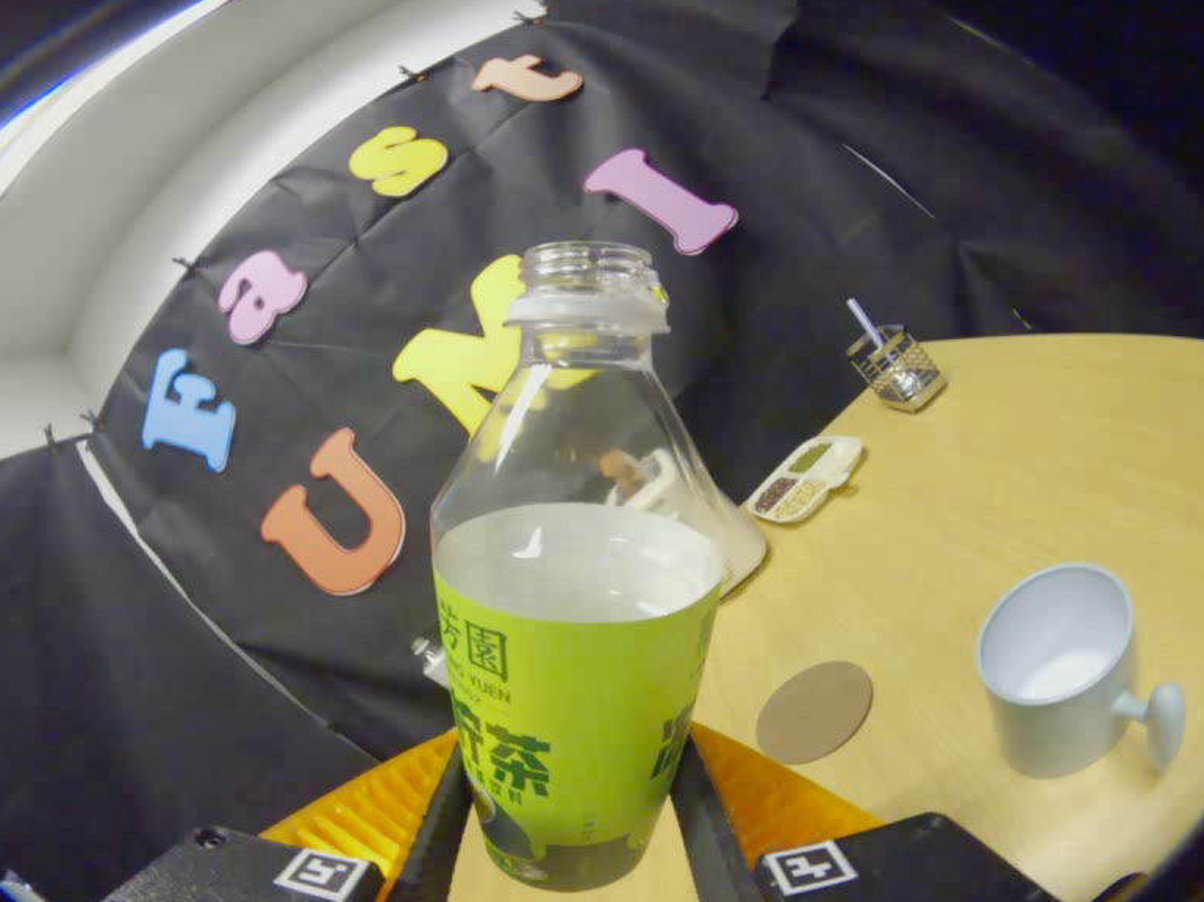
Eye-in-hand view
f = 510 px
Determine whether the bottle is narrower than 2 centimeters. True or false?
False
For this image, determine the depth of the bottle.
8.5 centimeters
